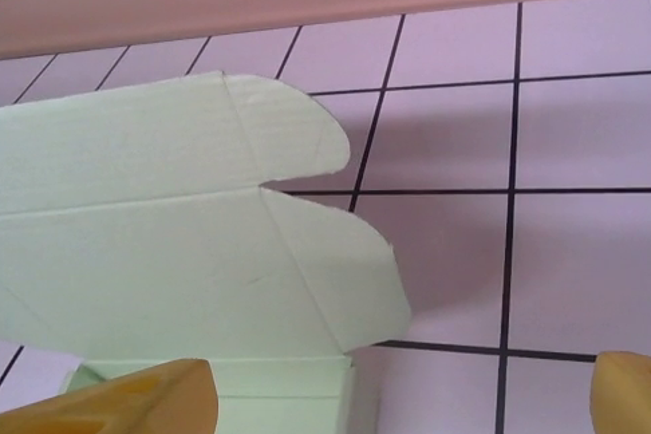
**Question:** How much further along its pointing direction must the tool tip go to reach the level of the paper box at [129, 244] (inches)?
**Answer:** 3.8 in

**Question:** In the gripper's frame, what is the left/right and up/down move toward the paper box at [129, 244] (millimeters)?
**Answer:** left: 99 mm, then down: 33 mm

